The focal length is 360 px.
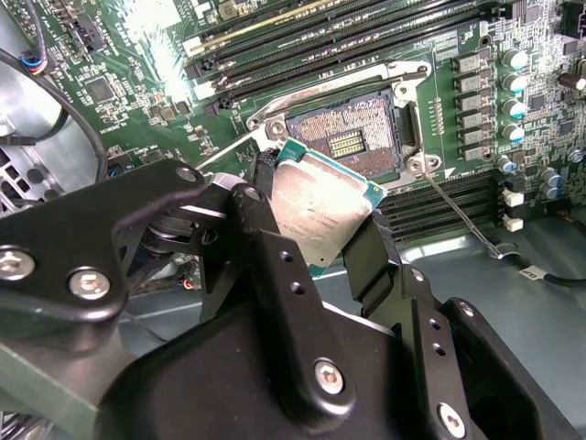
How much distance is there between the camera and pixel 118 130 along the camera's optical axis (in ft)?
0.693

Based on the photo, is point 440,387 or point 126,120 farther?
point 126,120

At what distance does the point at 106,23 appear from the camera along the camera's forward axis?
17.9 centimetres

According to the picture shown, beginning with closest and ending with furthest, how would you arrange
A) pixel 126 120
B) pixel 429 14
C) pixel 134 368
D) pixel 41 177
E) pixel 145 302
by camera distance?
pixel 134 368 → pixel 429 14 → pixel 126 120 → pixel 41 177 → pixel 145 302

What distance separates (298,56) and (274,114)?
0.032m

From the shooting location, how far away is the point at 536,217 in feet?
0.794

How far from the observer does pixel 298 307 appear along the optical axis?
0.077 meters

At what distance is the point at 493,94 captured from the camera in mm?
195

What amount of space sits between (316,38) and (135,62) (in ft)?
0.313

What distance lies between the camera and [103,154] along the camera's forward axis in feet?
0.673

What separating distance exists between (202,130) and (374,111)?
3.86 inches

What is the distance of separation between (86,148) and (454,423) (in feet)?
0.807

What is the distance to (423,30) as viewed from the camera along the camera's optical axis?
0.176 m

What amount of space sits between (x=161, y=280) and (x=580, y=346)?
0.280 metres

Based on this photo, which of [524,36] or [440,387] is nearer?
[440,387]

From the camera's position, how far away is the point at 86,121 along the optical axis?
0.661ft

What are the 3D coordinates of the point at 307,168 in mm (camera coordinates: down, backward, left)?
(-19, -140, -6)

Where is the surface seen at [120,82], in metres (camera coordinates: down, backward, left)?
(-0.073, -0.195, 0.093)

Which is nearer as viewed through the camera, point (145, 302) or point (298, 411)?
point (298, 411)

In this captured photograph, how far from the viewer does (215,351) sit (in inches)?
2.62

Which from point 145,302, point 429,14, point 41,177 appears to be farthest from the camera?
point 145,302

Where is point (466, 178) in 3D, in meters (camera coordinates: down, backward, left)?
(-0.024, -0.225, -0.109)

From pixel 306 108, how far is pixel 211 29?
2.43 inches
